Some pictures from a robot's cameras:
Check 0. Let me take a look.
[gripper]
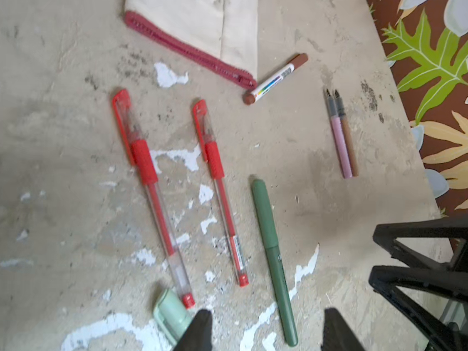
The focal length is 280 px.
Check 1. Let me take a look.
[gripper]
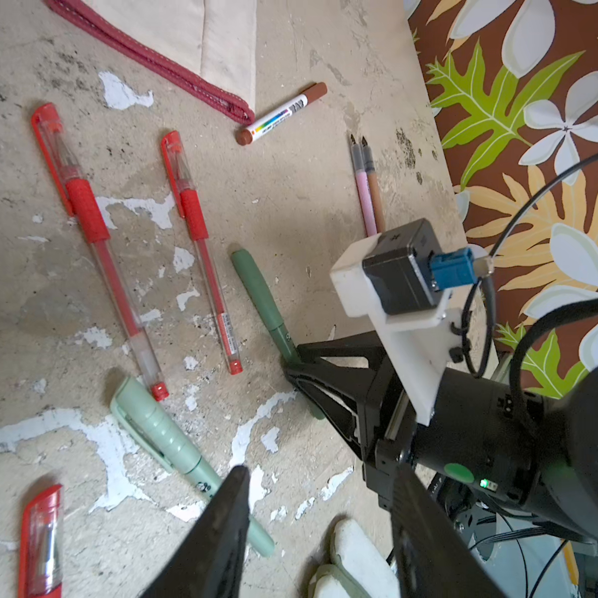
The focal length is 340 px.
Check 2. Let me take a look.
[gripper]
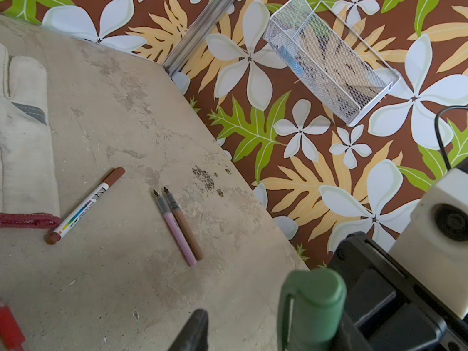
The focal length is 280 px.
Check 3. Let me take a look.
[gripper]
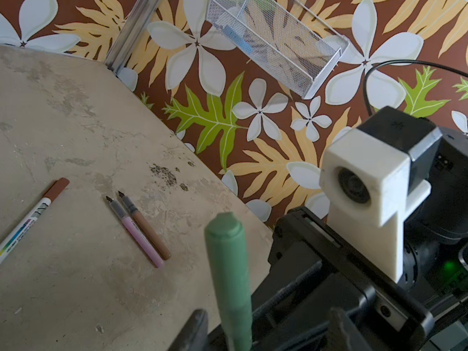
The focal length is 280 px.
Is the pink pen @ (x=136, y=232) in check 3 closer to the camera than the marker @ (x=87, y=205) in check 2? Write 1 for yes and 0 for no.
0

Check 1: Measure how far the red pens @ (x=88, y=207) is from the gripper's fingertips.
0.163 m

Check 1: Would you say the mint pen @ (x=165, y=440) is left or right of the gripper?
left

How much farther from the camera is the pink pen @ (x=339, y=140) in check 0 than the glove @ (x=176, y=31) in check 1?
0.155 m

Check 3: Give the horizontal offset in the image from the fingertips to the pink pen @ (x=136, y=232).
left by 0.176 m

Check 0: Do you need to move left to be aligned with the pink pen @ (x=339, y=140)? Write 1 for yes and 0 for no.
0

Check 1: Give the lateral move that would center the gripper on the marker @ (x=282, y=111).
left by 0.029 m

